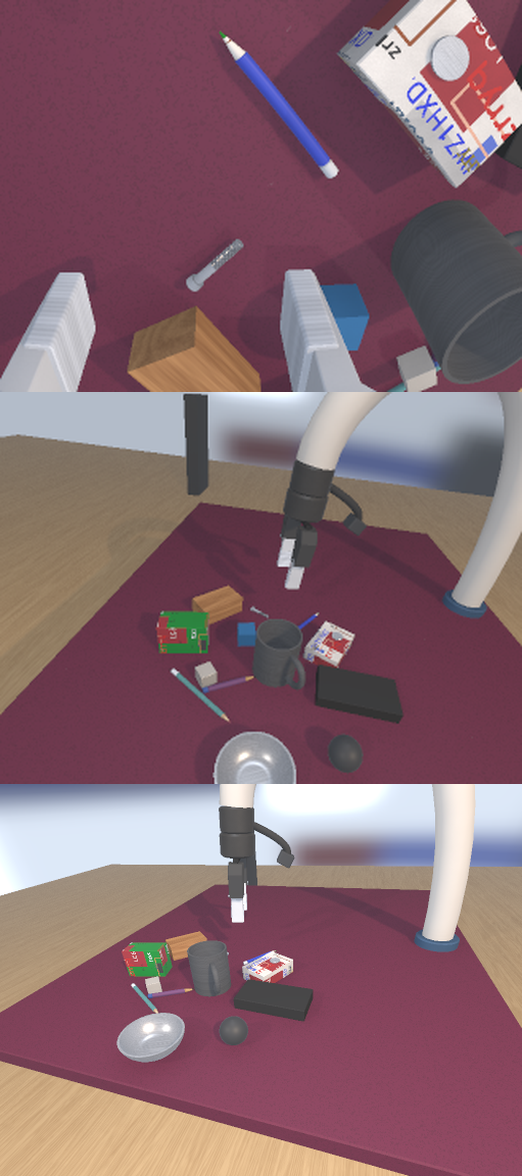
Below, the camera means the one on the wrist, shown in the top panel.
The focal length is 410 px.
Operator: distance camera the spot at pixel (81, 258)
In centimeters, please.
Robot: The spot at pixel (81, 258) sits about 22.8 centimeters away.
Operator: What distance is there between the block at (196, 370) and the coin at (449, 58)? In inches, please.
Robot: approx 8.6 inches
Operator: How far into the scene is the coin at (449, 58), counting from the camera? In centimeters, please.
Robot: That's 16.2 centimeters.
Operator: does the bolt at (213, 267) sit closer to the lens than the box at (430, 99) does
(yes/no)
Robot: No.
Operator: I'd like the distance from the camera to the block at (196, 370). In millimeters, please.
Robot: I'd say 234 millimeters.
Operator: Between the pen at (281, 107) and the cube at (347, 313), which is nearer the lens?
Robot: The pen is closest.
